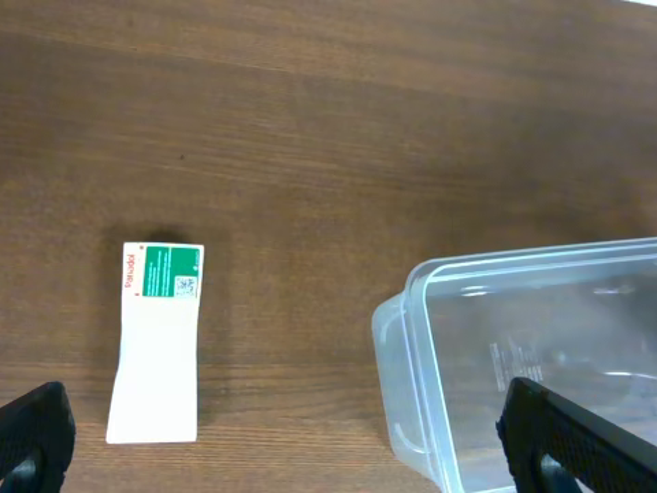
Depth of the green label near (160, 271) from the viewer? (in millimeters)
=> 273
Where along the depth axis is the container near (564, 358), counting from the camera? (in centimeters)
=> 36.0
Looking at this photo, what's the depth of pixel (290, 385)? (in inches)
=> 12.0
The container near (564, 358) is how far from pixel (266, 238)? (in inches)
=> 9.8
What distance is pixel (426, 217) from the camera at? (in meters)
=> 0.368
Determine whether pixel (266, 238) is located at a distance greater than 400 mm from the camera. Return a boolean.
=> false
